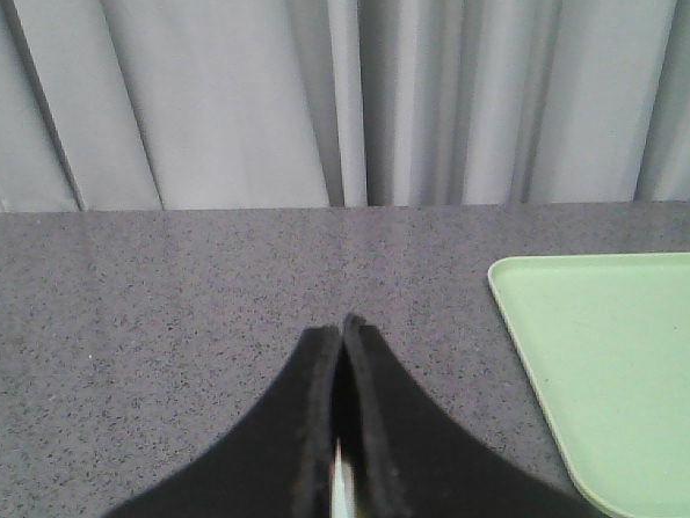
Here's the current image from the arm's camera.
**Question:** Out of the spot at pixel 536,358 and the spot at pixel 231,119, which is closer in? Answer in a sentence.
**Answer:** The spot at pixel 536,358 is nearer.

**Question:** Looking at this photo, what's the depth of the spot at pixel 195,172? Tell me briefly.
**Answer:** 64.2 cm.

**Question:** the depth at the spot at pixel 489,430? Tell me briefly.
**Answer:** 37.8 cm.

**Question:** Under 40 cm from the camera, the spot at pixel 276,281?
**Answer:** No.

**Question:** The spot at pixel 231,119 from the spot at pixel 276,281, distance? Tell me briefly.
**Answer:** ~19.7 cm

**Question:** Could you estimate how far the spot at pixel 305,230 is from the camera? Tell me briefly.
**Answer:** About 61.3 cm.

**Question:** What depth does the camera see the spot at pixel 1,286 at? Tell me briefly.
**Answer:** 53.3 cm, roughly.

